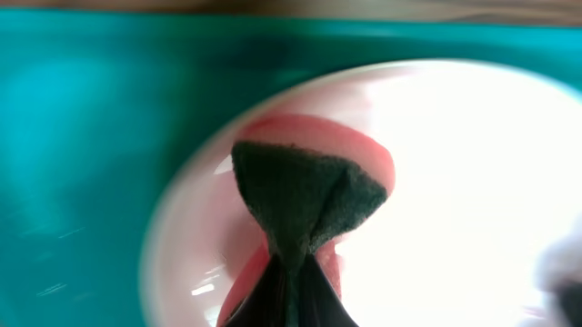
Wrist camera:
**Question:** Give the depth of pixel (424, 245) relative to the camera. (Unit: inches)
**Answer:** About 4.7 inches.

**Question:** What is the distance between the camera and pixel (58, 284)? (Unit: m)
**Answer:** I'd estimate 0.136 metres.

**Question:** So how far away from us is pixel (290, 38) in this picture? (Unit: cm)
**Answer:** Roughly 9.7 centimetres from the viewpoint.

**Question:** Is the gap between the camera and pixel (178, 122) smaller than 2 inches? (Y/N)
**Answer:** N

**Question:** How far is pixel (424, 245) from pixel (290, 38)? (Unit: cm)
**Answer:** Looks like 9.4 centimetres.

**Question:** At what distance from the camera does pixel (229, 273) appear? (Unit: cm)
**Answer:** About 12.7 centimetres from the camera.

